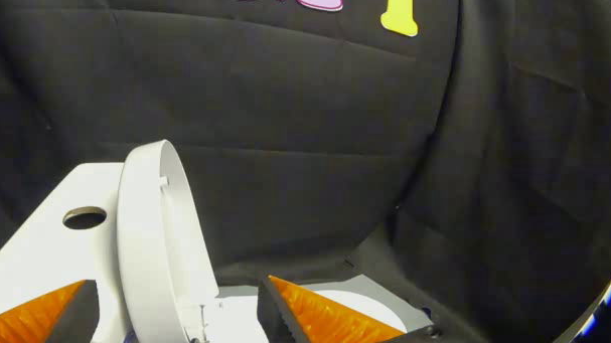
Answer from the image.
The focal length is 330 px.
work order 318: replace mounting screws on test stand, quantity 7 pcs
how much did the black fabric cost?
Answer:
can't tell from the photo
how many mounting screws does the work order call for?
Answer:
it calls for 7 pcs.
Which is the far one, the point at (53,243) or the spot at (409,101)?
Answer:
The spot at (409,101)
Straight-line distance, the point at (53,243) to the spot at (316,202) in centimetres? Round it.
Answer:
92 centimeters
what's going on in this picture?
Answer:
a white curved part attached to a white panel with a hole stands in front of hanging black fabric, with two orange-padded gripper fingers at the bottom and bits of pink and yellow shapes at the top.
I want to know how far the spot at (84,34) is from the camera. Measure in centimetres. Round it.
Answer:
57 centimeters
